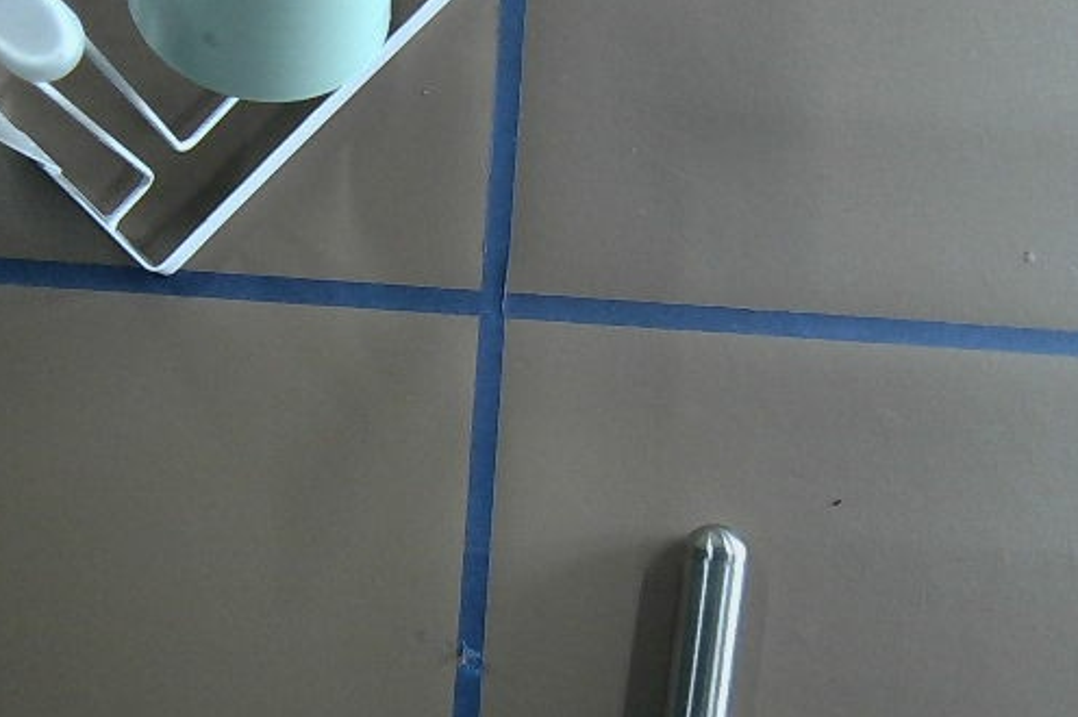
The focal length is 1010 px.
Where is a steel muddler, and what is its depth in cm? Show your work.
Pixel: (690, 711)
Edge pixels: (668, 708), (729, 715)
Apparent span = √((729 - 668)² + (715 - 708)²) = 61 px
Real span ≈ 2.2 cm
Distance = focal length × real span / apparent span = 1010 × 2.2 / 61 = 36.4 cm
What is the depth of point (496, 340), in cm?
38.0
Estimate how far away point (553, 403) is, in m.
0.38
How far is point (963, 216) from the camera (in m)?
0.39
